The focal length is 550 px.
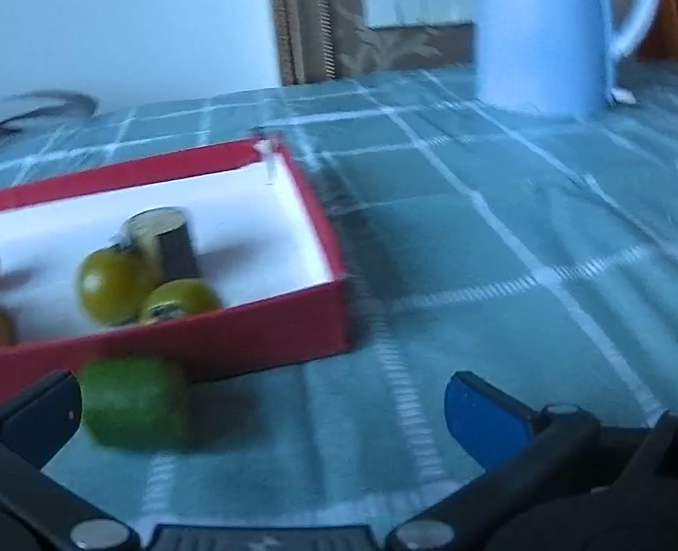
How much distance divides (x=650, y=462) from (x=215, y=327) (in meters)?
0.160

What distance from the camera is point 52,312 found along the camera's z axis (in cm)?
26.0

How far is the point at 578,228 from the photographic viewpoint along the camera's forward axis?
0.307 metres

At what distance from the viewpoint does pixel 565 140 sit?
0.442 m

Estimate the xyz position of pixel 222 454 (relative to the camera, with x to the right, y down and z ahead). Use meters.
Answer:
(-0.039, 0.063, 0.184)

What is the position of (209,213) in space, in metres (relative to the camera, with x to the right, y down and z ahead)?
(-0.082, -0.039, 0.344)

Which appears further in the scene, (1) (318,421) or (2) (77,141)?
(2) (77,141)

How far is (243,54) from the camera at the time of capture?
75.4 centimetres

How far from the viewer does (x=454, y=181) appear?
380 millimetres

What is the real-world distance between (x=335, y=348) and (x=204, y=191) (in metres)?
0.184

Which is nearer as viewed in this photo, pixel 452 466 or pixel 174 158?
pixel 452 466

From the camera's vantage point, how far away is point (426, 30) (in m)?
0.749

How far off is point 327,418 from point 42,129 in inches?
23.76

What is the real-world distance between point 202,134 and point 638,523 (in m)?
0.512

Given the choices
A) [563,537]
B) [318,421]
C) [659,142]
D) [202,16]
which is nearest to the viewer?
[563,537]

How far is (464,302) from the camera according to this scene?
0.256 metres

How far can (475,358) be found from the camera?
22.2cm

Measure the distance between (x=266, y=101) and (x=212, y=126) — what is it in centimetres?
9.9

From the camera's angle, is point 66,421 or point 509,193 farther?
point 509,193

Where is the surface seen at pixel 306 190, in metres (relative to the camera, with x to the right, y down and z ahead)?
(-0.016, -0.044, 0.287)

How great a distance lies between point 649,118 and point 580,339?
1.264 feet

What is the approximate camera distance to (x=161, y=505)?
163 millimetres

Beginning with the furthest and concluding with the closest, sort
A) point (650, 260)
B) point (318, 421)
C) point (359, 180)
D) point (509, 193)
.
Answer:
1. point (359, 180)
2. point (509, 193)
3. point (650, 260)
4. point (318, 421)
